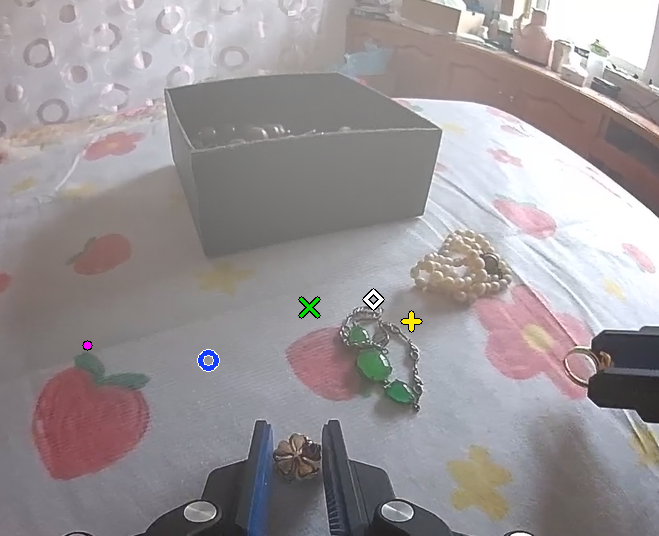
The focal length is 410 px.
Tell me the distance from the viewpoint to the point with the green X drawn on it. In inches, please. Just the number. 6.9
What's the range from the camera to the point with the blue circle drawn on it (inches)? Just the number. 5.8
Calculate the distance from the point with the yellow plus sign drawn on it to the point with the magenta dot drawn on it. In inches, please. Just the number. 5.5
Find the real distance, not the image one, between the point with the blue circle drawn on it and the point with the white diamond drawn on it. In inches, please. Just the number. 3.0
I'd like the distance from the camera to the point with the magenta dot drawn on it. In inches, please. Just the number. 5.8
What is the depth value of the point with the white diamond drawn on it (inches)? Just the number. 7.1
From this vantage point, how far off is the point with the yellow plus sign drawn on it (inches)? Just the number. 6.8
